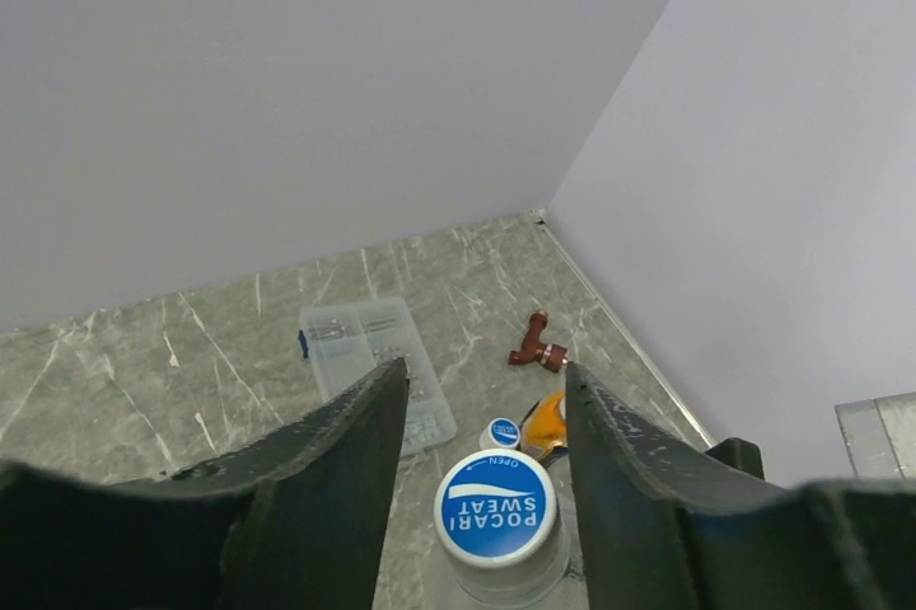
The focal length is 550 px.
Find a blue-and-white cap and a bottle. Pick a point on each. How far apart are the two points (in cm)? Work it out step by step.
Blue-and-white cap: at (496, 508), depth: about 12.6 cm
Bottle: at (504, 540), depth: about 12.1 cm
Gap across the image: about 0.6 cm
Depth gap = 12.6 - 12.1 = 0.5 cm
Straight-line distance = sqrt(gap across the image^2 + depth gap^2) = sqrt(0.6^2 + 0.5^2) = 0.8 cm
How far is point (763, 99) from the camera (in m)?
0.690
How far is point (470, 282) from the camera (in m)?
0.844
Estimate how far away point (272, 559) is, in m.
0.064
